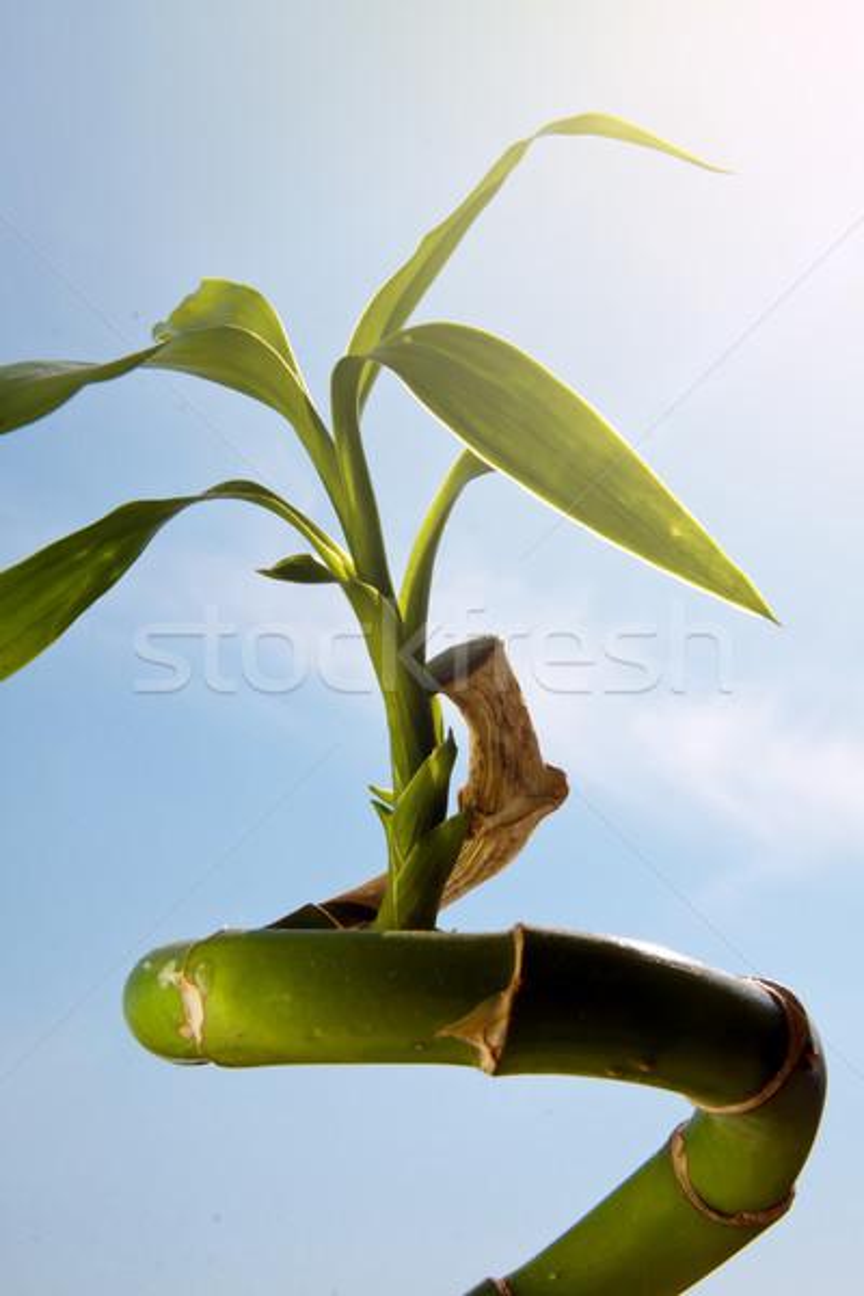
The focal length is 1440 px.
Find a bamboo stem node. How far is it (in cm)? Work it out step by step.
Pixel: (791, 1057)
Edges: (741, 1115), (800, 1001)
Span in pixels = √((800 - 741)² + (1115 - 1001)²) = 128 px
Real span ≈ 1.6 cm
Depth = focal length × real span / span in pixels = 1440 × 1.6 / 128 = 18.0 cm
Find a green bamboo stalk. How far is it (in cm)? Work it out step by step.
Pixel: (532, 1037)
Edges: (143, 960), (804, 1148)
Span in pixels = √((804 - 143)² + (1148 - 960)²) = 687 px
Real span ≈ 8.2 cm
Depth = focal length × real span / span in pixels = 1440 × 8.2 / 687 = 17.2 cm
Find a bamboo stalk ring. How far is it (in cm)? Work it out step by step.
Pixel: (709, 1210)
Edges: (670, 1156), (767, 1225)
Span in pixels = √((767 - 670)² + (1225 - 1156)²) = 119 px
Real span ≈ 1.5 cm
Depth = focal length × real span / span in pixels = 1440 × 1.5 / 119 = 18.2 cm
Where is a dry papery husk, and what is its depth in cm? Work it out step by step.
Pixel: (491, 770)
Edges: (459, 899), (500, 640)
Span in pixels = √((500 - 459)² + (899 - 640)²) = 262 px
Real span ≈ 3.9 cm
Depth = focal length × real span / span in pixels = 1440 × 3.9 / 262 = 21.4 cm
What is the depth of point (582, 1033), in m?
0.17
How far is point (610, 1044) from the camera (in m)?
0.17
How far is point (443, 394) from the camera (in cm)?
19.7
